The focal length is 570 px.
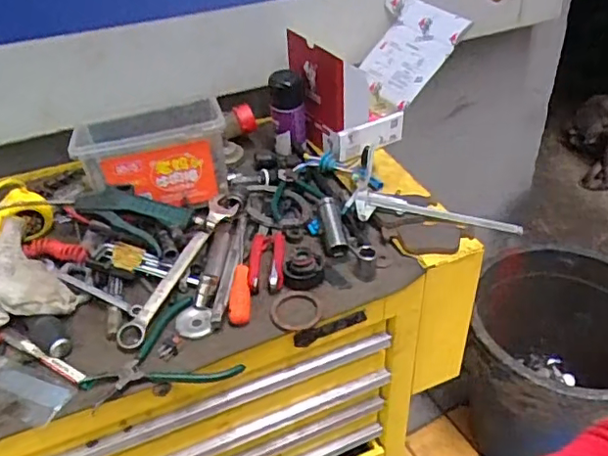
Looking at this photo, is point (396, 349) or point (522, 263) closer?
point (396, 349)

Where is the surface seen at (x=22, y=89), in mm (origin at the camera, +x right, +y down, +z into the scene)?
(-419, -206, 876)

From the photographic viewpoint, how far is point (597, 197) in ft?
7.664

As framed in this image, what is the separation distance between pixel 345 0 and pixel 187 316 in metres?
0.585

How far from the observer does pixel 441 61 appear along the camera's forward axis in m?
0.914

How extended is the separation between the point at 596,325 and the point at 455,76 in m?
0.888

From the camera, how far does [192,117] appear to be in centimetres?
89.6

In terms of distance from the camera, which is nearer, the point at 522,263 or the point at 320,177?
the point at 320,177

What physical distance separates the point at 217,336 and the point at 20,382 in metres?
0.214

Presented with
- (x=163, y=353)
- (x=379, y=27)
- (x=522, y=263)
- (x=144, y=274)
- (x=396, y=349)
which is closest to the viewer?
(x=163, y=353)

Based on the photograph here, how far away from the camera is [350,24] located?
1008 mm

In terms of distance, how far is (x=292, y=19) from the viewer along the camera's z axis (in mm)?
997

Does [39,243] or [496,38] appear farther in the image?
[496,38]

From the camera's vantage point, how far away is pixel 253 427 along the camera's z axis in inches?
31.75

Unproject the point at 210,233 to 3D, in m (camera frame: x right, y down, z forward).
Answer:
(-0.125, 0.007, 0.775)

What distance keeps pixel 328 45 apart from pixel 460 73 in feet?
0.999

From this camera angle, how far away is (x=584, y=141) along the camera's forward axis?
2374mm

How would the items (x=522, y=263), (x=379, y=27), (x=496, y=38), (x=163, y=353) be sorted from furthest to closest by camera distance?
(x=522, y=263)
(x=496, y=38)
(x=379, y=27)
(x=163, y=353)

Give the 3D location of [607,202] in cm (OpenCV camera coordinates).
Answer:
(126.0, -10.8, 232.1)

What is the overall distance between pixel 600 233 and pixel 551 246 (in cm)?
78.6

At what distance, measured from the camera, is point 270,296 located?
28.79 inches

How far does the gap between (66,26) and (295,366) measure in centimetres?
75.4

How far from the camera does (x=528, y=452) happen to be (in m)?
1.549
